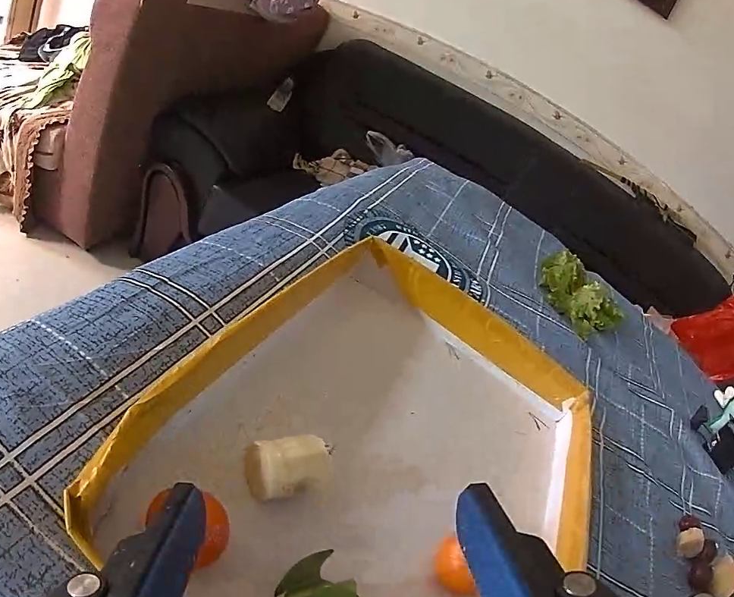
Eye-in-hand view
- What's the camera's distance to the spot at (434, 212)? Roughly is fine.
- 592 millimeters
- What's the depth of the spot at (79, 100) in this frame? Roughly is fine.
- 1058 millimeters
- Estimate the extra distance from the camera to the spot at (253, 84) compared with the spot at (336, 435). Roughly is fine.
- 1203 millimeters
